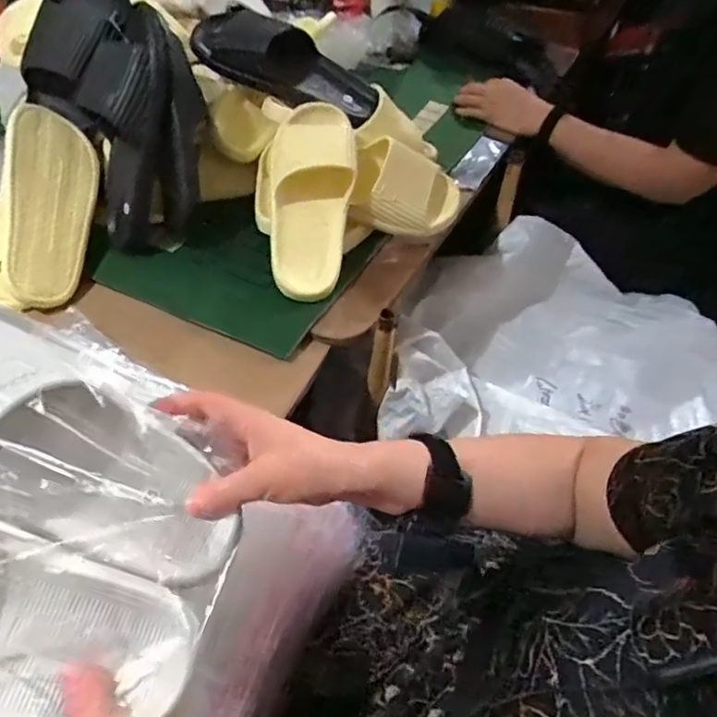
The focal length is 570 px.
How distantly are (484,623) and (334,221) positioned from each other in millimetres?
476

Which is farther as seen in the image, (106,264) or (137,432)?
(106,264)

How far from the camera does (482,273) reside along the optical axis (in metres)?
0.957

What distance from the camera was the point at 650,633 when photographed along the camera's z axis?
258 millimetres

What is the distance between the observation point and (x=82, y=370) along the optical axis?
1.241 ft

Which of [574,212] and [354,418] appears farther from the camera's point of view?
[574,212]

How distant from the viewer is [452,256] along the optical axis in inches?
39.24

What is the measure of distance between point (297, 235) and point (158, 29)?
288mm

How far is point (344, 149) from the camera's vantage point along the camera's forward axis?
2.363ft

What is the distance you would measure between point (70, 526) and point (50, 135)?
58.9 centimetres

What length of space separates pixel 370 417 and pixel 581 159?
584mm

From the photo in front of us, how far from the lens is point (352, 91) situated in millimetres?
836

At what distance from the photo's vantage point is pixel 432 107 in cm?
106.5

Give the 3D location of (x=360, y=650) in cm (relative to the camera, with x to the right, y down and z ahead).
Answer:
(0.2, 26.6, 51.6)

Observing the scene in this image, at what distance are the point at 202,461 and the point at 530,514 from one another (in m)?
0.262

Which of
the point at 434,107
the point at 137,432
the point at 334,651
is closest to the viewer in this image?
the point at 137,432

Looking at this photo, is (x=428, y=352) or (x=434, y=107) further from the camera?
(x=434, y=107)

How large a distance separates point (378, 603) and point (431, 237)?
1.533ft

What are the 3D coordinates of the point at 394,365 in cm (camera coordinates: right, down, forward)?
(4.5, 0.9, 71.7)

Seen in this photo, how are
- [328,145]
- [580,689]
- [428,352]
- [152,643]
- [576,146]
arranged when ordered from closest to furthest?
[580,689], [152,643], [328,145], [428,352], [576,146]

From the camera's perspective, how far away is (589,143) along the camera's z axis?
0.958 meters

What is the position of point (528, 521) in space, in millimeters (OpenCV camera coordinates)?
(138, 132, 457)

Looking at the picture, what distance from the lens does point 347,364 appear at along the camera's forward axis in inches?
30.27
